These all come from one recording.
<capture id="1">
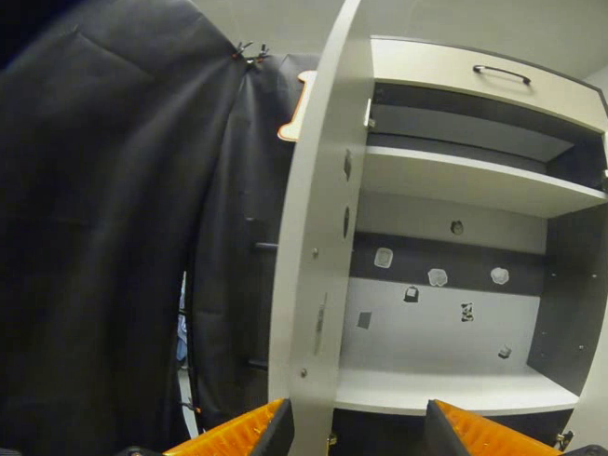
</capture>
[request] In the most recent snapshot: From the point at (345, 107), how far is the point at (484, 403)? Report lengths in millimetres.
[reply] 504
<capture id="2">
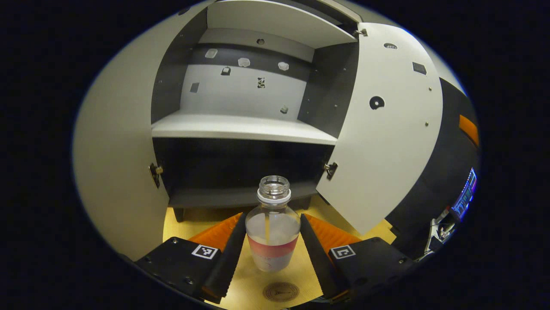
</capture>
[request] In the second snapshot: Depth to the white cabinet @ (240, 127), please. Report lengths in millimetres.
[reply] 278
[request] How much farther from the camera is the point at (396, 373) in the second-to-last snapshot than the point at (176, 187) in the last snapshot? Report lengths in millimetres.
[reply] 198
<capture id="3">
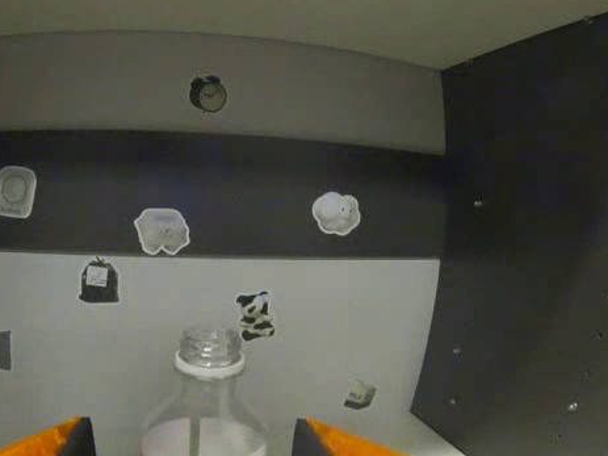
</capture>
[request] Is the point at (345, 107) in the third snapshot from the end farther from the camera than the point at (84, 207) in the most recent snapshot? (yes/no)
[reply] No.
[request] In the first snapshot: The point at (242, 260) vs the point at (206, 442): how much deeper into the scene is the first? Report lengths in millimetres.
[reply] 739
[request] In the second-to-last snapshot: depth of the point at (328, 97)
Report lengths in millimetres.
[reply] 411
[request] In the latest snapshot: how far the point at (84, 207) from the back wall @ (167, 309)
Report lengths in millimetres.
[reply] 125
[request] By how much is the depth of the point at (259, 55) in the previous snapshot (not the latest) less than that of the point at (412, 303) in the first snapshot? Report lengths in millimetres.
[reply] 254
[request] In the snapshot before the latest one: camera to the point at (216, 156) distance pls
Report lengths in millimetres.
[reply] 492
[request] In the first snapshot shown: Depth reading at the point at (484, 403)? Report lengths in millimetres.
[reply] 327
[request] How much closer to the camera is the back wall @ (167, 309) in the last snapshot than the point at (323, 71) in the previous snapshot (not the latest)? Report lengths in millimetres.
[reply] 71
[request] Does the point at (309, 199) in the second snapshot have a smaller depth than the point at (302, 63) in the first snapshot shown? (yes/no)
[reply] Yes.
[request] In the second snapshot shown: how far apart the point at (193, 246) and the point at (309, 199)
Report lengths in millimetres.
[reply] 446
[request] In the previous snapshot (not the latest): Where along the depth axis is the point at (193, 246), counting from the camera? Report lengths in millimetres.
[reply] 61
